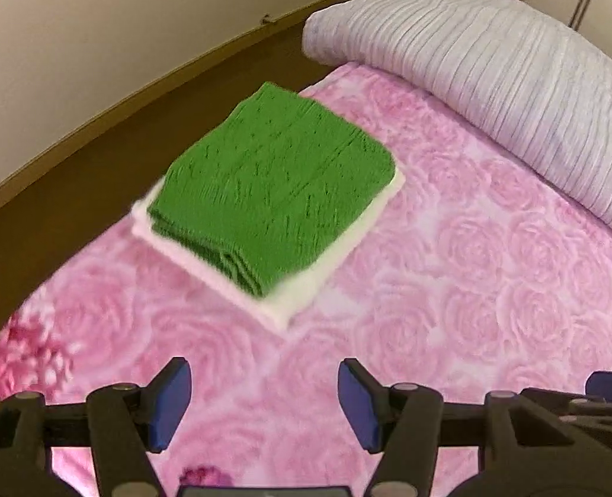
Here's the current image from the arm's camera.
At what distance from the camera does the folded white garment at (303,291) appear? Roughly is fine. about 500 millimetres
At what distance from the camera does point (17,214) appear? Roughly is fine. about 1193 millimetres
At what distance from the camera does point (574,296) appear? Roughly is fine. about 608 millimetres
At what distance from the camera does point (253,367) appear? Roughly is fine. about 466 millimetres
